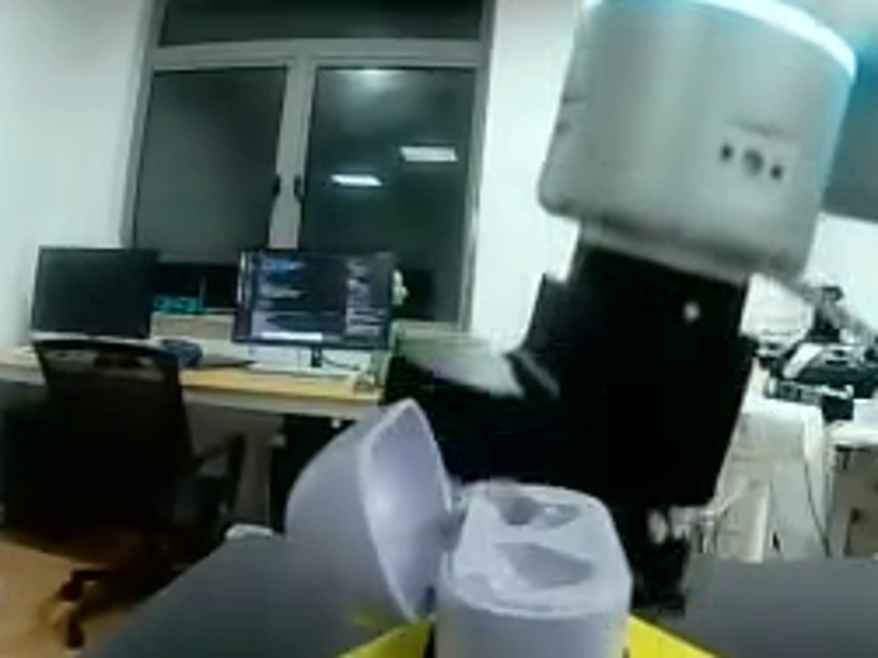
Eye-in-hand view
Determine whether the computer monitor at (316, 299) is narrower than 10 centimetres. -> No
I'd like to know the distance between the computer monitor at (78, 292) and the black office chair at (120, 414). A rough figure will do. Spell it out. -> One hundred four centimetres
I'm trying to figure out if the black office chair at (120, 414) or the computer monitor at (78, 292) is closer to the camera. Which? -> The black office chair
